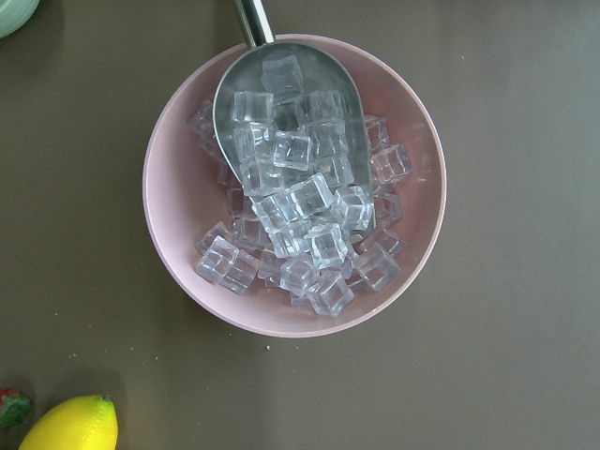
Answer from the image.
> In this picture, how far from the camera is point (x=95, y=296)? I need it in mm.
Roughly 384 mm
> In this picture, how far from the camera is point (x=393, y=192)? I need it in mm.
Roughly 339 mm
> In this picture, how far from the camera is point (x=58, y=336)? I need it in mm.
Roughly 383 mm
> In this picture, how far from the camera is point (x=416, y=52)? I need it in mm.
Roughly 381 mm
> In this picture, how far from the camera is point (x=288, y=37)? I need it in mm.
Roughly 277 mm
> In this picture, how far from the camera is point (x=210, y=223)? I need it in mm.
Roughly 352 mm
